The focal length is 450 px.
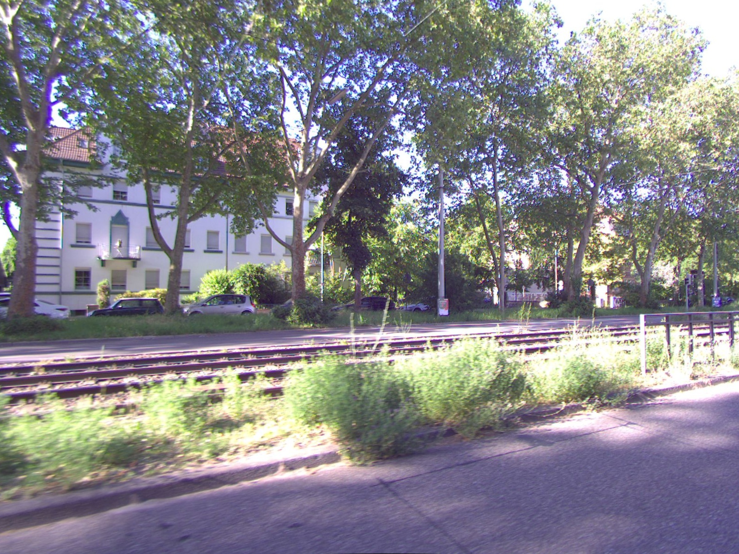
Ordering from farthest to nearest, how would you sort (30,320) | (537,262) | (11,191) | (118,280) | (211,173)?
(537,262) > (118,280) > (211,173) > (11,191) > (30,320)

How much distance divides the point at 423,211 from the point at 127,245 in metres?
23.0

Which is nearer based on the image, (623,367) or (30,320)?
(623,367)

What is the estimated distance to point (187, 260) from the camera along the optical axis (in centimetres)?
3793

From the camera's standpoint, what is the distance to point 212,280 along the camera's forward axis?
120 ft

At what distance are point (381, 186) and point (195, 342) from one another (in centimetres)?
1748

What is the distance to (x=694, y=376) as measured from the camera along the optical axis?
6620mm

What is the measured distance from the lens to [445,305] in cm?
2537

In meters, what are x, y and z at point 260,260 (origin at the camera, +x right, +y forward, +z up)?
(-9.63, 40.90, 1.39)

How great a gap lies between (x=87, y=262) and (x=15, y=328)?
21.4m

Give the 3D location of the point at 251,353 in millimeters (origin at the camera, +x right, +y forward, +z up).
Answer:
(-2786, 10889, -1734)

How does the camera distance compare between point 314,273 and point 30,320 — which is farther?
point 314,273

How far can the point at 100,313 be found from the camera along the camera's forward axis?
2065cm

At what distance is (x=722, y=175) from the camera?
1408 inches

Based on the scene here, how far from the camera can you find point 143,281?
36584 mm

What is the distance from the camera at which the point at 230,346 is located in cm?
1182

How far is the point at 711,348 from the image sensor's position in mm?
8746

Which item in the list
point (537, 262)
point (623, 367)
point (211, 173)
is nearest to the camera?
point (623, 367)

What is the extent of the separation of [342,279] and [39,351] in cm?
3420

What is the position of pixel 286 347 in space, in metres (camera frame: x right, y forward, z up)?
(-2.11, 11.64, -1.72)

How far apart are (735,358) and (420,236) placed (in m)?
38.0

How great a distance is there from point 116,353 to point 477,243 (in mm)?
48271
